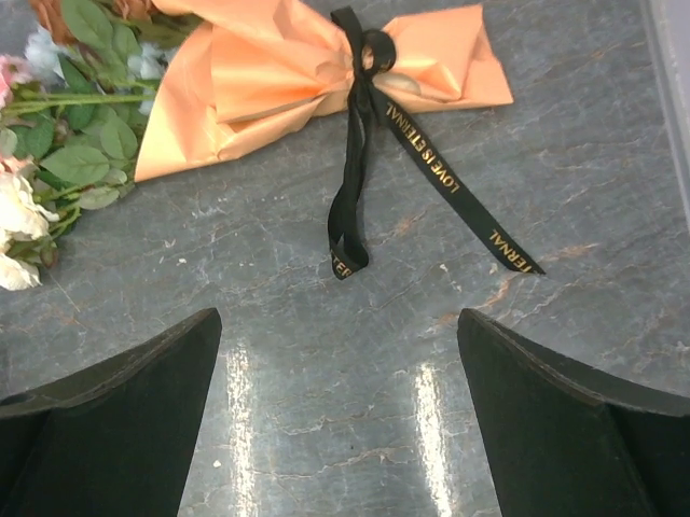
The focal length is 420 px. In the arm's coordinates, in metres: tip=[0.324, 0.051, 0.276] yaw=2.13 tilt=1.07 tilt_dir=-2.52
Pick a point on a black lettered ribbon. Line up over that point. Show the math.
Black lettered ribbon: at (370, 105)
Where the gripper would land: (371, 335)
Gap right in the image ~ 0.006 m
Gap up in the image ~ 0.219 m
Image right, in the arm's axes = (cos(yaw), sin(yaw)) = (cos(2.13), sin(2.13)) = (-0.531, 0.848)
Image up, in the arm's axes = (-sin(yaw), cos(yaw)) = (-0.848, -0.531)
Move = gap right * image right + gap up * image up = 0.006 * (-0.531, 0.848) + 0.219 * (-0.848, -0.531) = (-0.189, -0.111) m
Goal = tip + move = (0.324, 0.051) + (-0.189, -0.111) = (0.135, -0.060) m
Length of the move = sqrt((-0.189)**2 + (-0.111)**2) = 0.219 m
Lined up before moving (within 0.02 m)? 0.219 >= 0.02, so no
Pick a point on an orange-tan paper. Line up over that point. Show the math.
Orange-tan paper: at (264, 67)
Where the gripper would land: (371, 335)
Gap right in the image ~ -0.089 m
Gap up in the image ~ 0.246 m
Image right, in the arm's axes = (cos(yaw), sin(yaw)) = (cos(2.13), sin(2.13)) = (-0.531, 0.848)
Image up, in the arm's axes = (-sin(yaw), cos(yaw)) = (-0.848, -0.531)
Move = gap right * image right + gap up * image up = -0.089 * (-0.531, 0.848) + 0.246 * (-0.848, -0.531) = (-0.161, -0.206) m
Goal = tip + move = (0.324, 0.051) + (-0.161, -0.206) = (0.163, -0.155) m
Length of the move = sqrt((-0.161)**2 + (-0.206)**2) = 0.261 m
Lined up before moving (within 0.02 m)? 0.261 >= 0.02, so no
